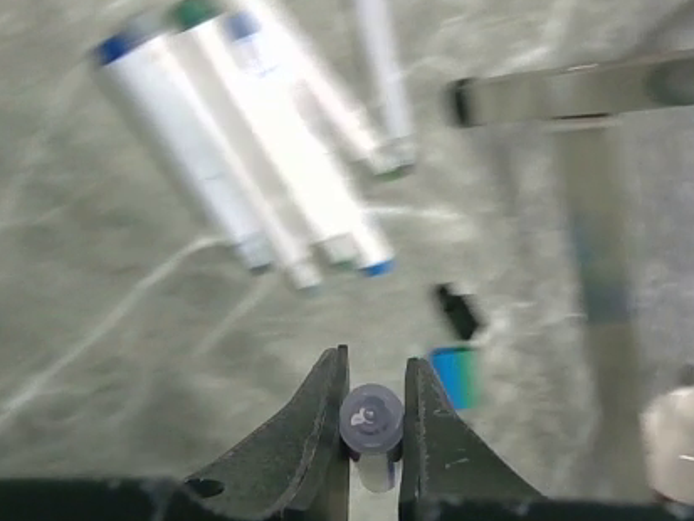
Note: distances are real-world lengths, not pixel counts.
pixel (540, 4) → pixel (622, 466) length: 10.7 in.
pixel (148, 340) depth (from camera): 8.3 in.
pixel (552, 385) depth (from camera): 16.2 in.
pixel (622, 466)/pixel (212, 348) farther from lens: Pixel (622, 466).
